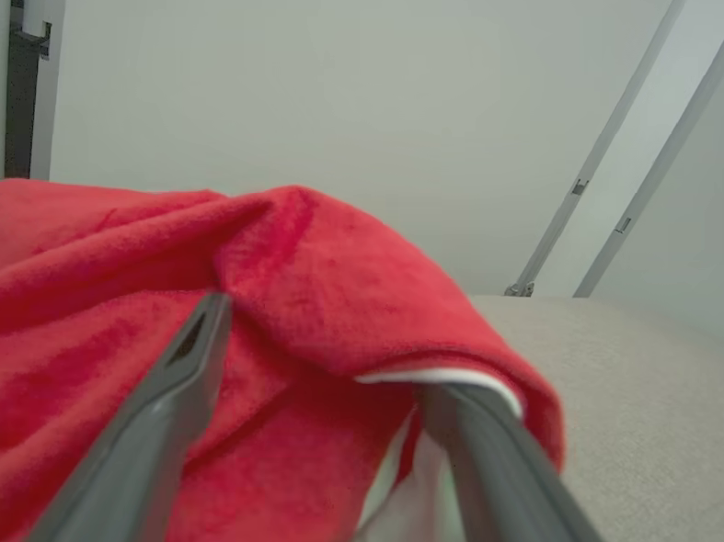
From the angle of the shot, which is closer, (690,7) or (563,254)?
(690,7)

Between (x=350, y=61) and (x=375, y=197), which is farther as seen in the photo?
(x=375, y=197)

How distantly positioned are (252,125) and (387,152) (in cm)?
24.7

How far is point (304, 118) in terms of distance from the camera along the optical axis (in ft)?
2.050

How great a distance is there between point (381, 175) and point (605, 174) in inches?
22.71

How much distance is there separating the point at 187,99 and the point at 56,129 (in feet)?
0.479

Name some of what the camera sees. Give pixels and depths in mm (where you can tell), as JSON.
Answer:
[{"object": "red clothing", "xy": [11, 372]}, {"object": "seat", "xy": [701, 416], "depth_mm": 389}]

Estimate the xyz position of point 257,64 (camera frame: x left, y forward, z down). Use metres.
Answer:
(0.131, 0.551, -0.254)

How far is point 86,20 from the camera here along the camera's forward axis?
16.68 inches

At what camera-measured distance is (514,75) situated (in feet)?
2.737

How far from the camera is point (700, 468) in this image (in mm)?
315

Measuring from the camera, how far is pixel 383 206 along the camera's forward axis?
2.634 ft

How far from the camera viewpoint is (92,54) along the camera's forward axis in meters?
0.440

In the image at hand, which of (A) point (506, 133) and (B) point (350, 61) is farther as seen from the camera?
(A) point (506, 133)

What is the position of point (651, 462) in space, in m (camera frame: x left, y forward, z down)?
(-0.188, 0.302, 0.125)

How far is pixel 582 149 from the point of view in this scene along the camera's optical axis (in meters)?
1.106

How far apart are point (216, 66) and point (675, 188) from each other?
835 mm

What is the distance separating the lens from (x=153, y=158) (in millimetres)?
528
